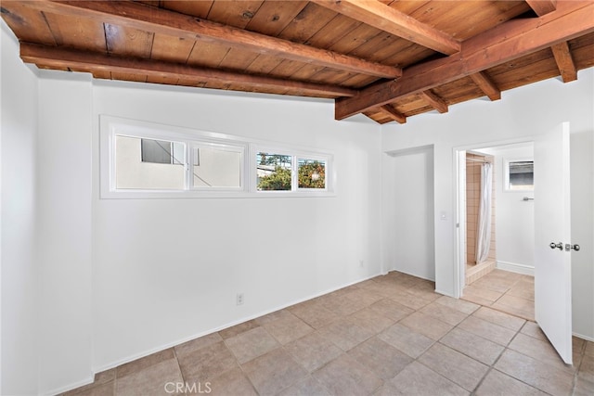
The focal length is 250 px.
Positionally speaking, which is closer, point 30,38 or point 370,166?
point 30,38

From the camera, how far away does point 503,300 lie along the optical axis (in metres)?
3.23

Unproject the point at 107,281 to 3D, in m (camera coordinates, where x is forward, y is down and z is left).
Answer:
(2.02, 0.67, 1.52)

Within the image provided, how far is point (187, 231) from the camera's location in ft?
7.79

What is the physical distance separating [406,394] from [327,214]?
2.09 meters

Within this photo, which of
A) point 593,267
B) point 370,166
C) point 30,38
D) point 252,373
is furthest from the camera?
point 370,166

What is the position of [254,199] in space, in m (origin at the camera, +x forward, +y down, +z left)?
(2.79, 0.02, 0.47)

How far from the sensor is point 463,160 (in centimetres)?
340

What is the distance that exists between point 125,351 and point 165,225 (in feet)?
3.52

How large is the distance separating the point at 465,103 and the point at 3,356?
463cm

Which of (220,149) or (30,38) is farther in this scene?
(220,149)

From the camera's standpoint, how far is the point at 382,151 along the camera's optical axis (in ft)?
13.7

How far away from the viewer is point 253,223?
2.78m

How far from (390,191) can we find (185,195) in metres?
3.36

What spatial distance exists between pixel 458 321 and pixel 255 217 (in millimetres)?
2475

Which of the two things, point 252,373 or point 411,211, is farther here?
point 411,211

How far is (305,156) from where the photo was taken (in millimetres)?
3285

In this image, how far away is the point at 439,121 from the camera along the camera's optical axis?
11.3 ft

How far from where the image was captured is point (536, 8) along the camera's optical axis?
5.04 ft

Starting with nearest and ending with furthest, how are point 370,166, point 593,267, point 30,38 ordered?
1. point 30,38
2. point 593,267
3. point 370,166

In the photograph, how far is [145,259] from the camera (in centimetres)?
217

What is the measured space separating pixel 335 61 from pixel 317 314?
258cm

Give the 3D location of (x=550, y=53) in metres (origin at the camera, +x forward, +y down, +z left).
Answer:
(2.13, -1.23, -2.15)
